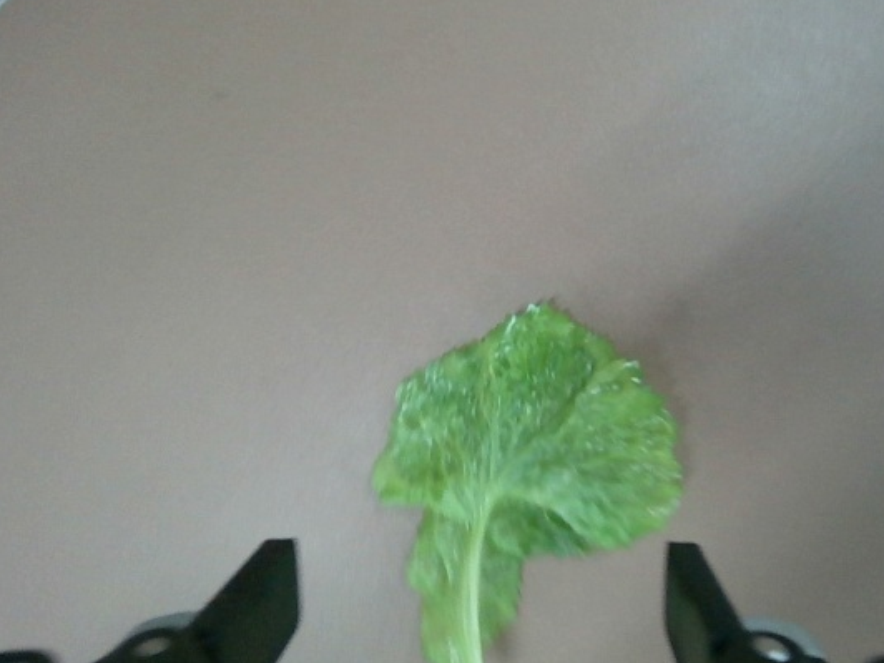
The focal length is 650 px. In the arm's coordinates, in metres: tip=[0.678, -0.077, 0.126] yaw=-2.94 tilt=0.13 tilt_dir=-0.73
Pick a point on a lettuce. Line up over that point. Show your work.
Lettuce: pixel (534, 439)
Spot straight below the gripper: (517, 487)
Error right in the picture ≈ 0.007 m
Error up in the picture ≈ 0.020 m
Picture right, in the arm's axes = (cos(yaw), sin(yaw)) = (cos(-2.94), sin(-2.94)) = (-0.980, -0.200)
Picture up, in the arm's axes = (-sin(yaw), cos(yaw)) = (0.200, -0.980)
Move = error right × picture right + error up × picture up = 0.007 × (-0.980, -0.200) + 0.020 × (0.200, -0.980) = (-0.003, -0.021) m
New position = tip + move = (0.678, -0.077) + (-0.003, -0.021) = (0.675, -0.098) m
Length of the move = √((-0.003)² + (-0.021)²) = 0.021 m
Lined up to begin with (within 0.02 m)? 0.021 ≥ 0.02, so no
